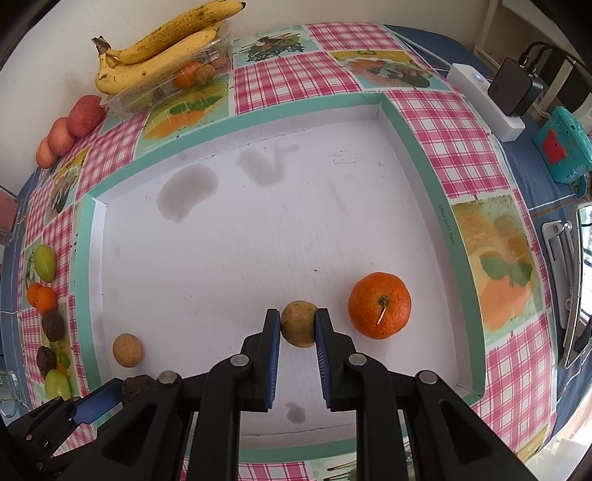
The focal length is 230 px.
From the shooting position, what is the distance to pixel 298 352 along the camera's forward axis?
132mm

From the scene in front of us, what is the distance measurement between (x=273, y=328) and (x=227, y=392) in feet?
0.140

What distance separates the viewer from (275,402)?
0.124 metres

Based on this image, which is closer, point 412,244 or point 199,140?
point 412,244

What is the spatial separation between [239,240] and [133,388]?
0.135 m

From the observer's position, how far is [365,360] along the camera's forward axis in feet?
0.238

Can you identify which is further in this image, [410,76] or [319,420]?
[410,76]

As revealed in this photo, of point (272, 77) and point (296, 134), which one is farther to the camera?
point (272, 77)

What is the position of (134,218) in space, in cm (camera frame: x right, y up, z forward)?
(-14.7, 2.2, 17.5)

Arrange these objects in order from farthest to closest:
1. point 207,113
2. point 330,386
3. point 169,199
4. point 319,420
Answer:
1. point 207,113
2. point 169,199
3. point 319,420
4. point 330,386

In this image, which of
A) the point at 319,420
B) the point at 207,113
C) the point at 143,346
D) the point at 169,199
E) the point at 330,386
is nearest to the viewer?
the point at 330,386

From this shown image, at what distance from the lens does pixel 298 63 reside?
22.3 cm

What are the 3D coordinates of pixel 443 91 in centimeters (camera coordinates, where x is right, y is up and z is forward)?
(16.3, 16.9, 18.1)

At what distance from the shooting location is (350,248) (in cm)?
14.7

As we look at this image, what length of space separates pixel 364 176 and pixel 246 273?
0.108 metres

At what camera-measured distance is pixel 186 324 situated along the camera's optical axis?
0.143 m

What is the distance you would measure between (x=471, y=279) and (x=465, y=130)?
0.159 metres

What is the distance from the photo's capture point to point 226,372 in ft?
0.218

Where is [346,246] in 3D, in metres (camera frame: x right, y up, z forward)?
(0.033, -0.004, 0.148)

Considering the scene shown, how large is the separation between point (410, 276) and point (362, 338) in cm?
5.1

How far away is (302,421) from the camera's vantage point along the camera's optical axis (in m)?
0.118

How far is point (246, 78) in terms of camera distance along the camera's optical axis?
0.720ft

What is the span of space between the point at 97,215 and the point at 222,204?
0.148 metres
